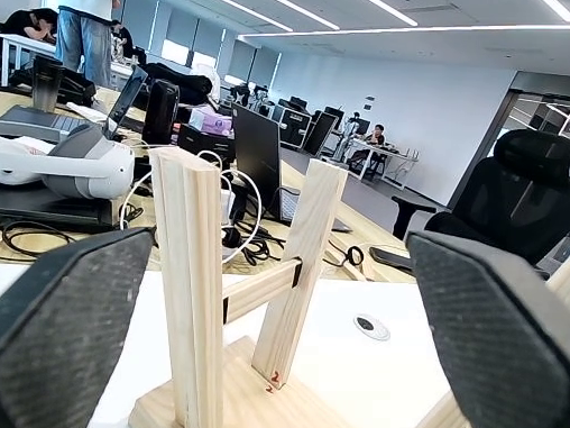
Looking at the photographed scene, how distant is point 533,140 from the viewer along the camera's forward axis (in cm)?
129.2

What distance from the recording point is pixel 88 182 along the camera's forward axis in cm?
51.8

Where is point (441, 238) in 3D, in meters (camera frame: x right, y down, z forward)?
(0.039, 0.006, 0.085)

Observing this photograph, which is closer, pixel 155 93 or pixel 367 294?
pixel 367 294

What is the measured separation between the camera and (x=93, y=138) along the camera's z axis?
543 mm

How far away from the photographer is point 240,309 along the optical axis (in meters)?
0.20

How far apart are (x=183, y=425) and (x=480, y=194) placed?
166.3 cm

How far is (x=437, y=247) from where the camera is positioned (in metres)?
0.08

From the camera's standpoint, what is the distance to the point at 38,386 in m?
0.05

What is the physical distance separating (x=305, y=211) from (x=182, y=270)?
0.10 m

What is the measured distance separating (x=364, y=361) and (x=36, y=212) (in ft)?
1.62

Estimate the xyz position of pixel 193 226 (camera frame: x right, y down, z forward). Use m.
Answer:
(-0.040, 0.005, 0.146)

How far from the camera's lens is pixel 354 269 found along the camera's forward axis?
722 mm

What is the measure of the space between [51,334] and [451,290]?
7.9cm

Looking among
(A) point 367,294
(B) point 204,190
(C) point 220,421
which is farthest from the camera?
(A) point 367,294

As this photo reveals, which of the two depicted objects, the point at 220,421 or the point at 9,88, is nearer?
the point at 220,421

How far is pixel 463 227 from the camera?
1578 mm

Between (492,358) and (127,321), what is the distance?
80 mm

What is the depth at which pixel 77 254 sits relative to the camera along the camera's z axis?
6.7 cm

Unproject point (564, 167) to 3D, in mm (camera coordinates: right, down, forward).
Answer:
(948, -154, 1173)

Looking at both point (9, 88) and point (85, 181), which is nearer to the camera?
point (85, 181)

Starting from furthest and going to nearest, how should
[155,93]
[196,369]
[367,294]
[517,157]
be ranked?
[517,157], [155,93], [367,294], [196,369]
